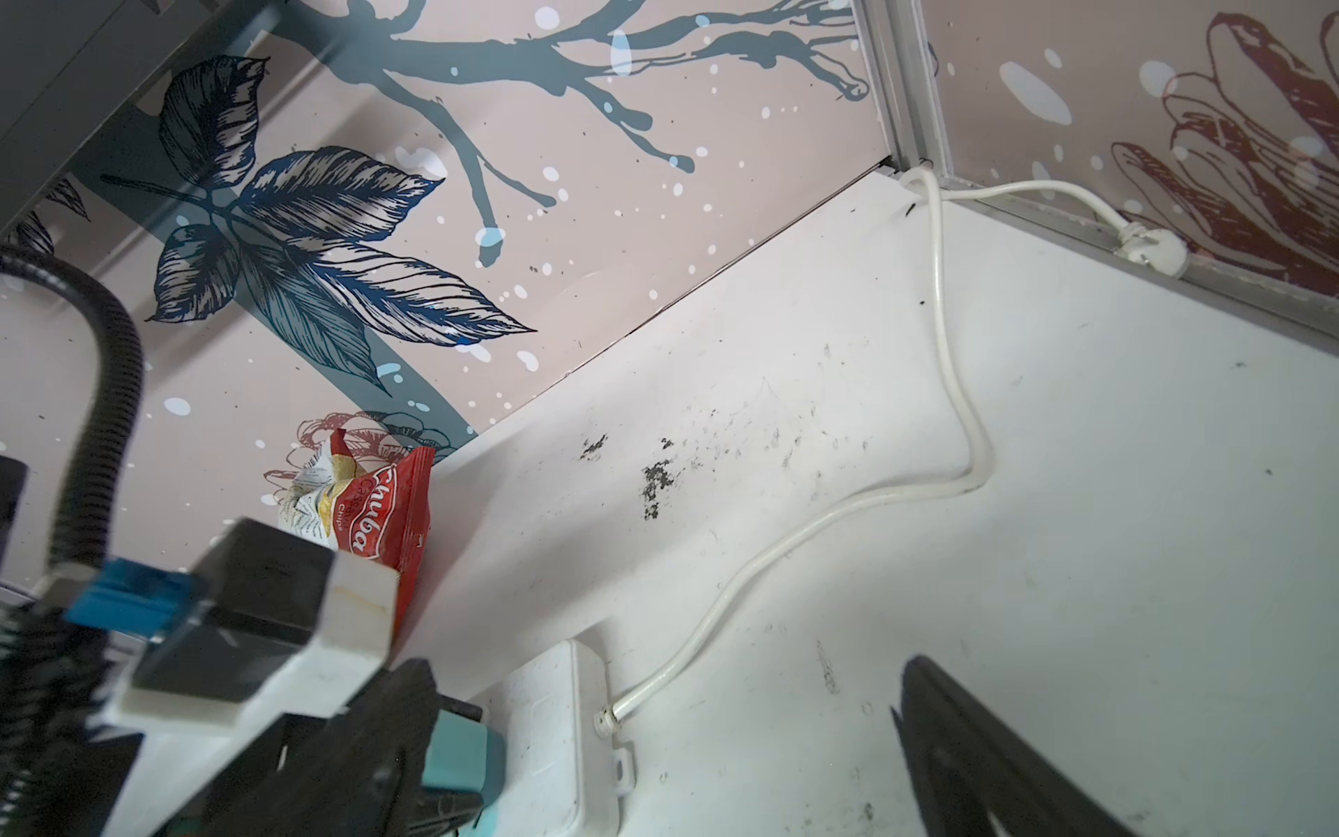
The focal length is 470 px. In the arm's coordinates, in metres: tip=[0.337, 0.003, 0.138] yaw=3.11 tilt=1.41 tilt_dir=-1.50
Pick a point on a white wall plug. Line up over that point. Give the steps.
White wall plug: pixel (1151, 246)
Spot straight below the gripper: (850, 835)
Offset right in the picture: about 0.245 m
Offset up in the picture: about 0.222 m
Picture right, in the arm's axes = (cos(yaw), sin(yaw)) = (cos(3.11), sin(3.11)) = (-1.000, 0.032)
Picture up, in the arm's axes = (-sin(yaw), cos(yaw)) = (-0.032, -1.000)
Move = offset right * picture right + offset up * picture up = 0.245 * (-1.000, 0.032) + 0.222 * (-0.032, -1.000) = (-0.252, -0.214) m
Target = tip + move = (0.337, 0.003) + (-0.252, -0.214) = (0.085, -0.211) m
Length of the move = sqrt((-0.252)^2 + (-0.214)^2) = 0.331 m
Lined up before moving (within 0.02 m)? 0.331 >= 0.02, so no
